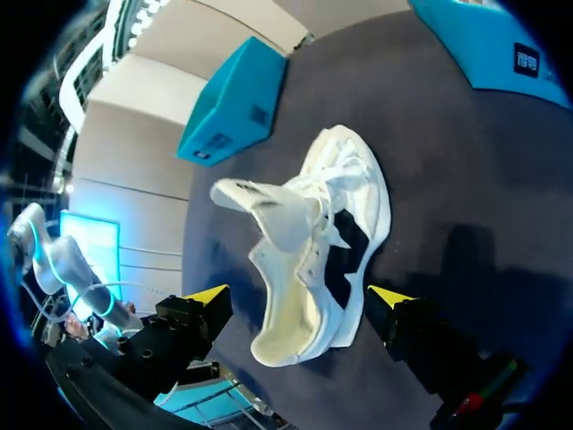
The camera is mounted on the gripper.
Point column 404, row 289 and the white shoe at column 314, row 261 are 12 centimetres apart.
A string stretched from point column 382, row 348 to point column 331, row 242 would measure 16 centimetres.
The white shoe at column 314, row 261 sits 15 centimetres from the camera.
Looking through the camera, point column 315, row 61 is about 33 centimetres away.
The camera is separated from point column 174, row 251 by 160 centimetres.
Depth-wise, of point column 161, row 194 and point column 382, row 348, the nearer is point column 382, row 348.
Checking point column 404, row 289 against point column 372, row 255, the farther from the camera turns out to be point column 372, row 255.
